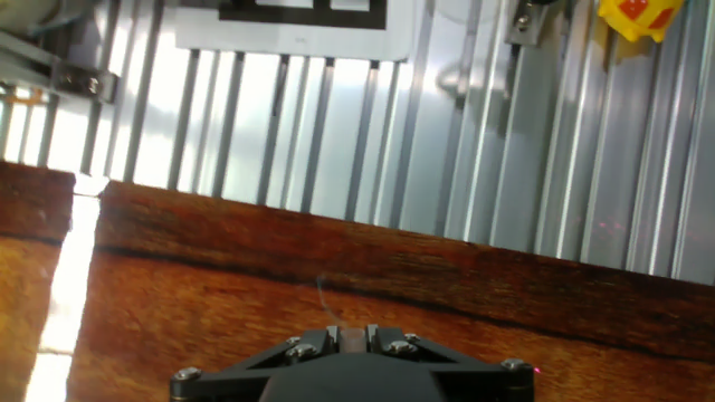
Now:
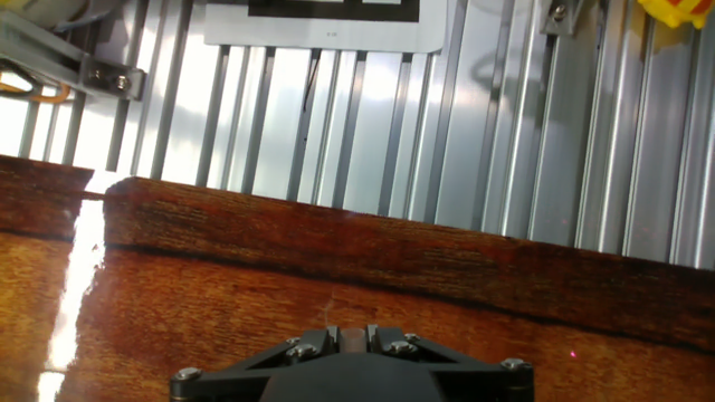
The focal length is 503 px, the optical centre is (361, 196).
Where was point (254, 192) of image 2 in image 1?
[224, 196]
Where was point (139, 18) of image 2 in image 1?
[111, 20]
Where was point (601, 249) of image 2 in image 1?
[559, 254]
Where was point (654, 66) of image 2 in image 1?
[616, 76]
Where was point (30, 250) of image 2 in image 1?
[7, 250]
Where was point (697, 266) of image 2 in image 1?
[652, 269]
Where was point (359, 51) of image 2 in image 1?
[327, 58]
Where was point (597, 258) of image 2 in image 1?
[554, 264]
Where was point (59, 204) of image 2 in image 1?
[35, 206]
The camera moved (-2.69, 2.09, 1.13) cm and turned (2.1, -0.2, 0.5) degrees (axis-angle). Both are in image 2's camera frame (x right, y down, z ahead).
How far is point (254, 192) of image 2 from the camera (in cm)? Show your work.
In image 1: (224, 196)
Lens distortion: small
With the camera's turn undone = (224, 196) rotated by (-2.1, 0.2, -0.5) degrees = (226, 216)
Parallax in x = 226 − 254 = -28 px
Pixels from centre = 226 − 361 = -135 px
Depth = (focal length × move right − pixels from centre × move ahead) / parallax = (503 × (-2.69) − (-135) × 1.13) / (-28) = (-1353.07 − (-152.55)) / (-28) = -1200.52 / (-28) = 42.9 cm
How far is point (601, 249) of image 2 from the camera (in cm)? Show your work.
In image 1: (559, 254)
Lens distortion: small
With the camera's turn undone = (559, 254) rotated by (-2.1, 0.2, -0.5) degrees = (563, 271)
Parallax in x = 563 − 601 = -38 px
Pixels from centre = 563 − 361 = 202 px
Depth = (focal length × move right − pixels from centre × move ahead) / parallax = (503 × (-2.69) − 202 × 1.13) / (-38) = (-1353.07 − 228.26) / (-38) = -1581.33 / (-38) = 41.6 cm
